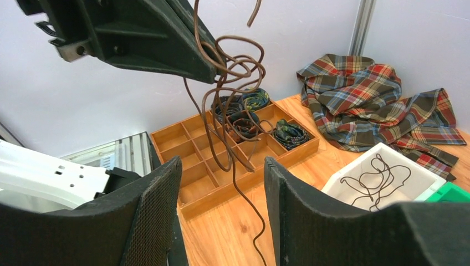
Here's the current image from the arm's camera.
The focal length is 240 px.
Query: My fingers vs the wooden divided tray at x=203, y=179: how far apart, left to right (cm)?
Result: left 6.3 cm
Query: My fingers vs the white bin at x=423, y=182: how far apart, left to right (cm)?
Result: right 34.3 cm
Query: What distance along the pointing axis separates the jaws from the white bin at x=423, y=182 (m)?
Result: around 0.121 m
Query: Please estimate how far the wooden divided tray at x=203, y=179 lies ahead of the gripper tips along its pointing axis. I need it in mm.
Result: around 191 mm
